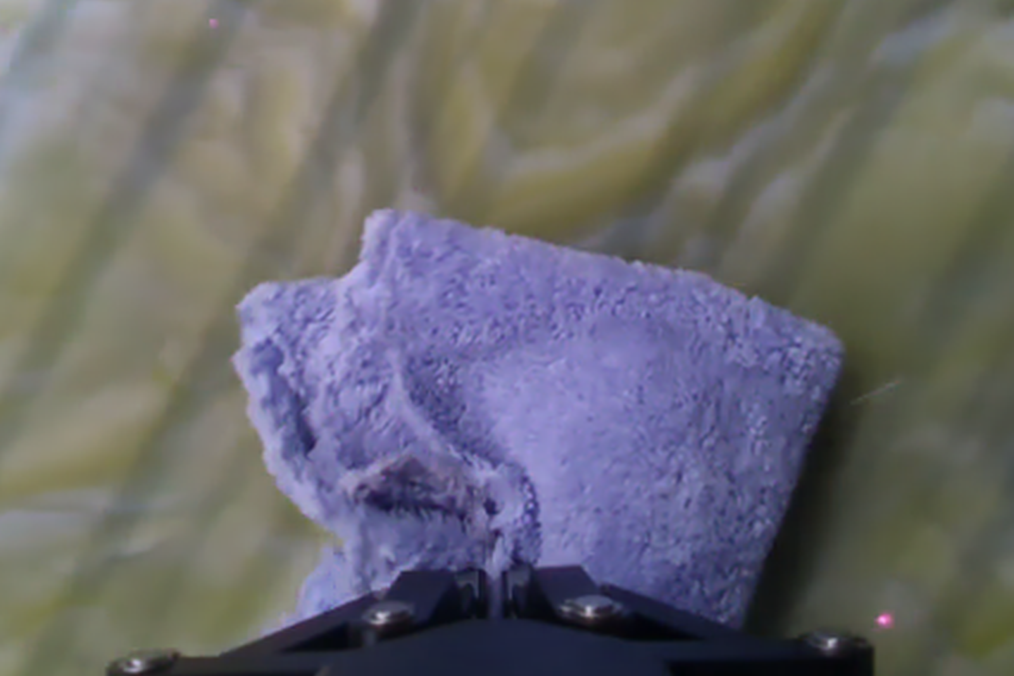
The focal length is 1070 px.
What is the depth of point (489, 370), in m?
0.230
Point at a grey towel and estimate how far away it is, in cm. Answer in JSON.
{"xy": [539, 403], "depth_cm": 22.7}
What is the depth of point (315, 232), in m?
0.281
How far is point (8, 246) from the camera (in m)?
0.283
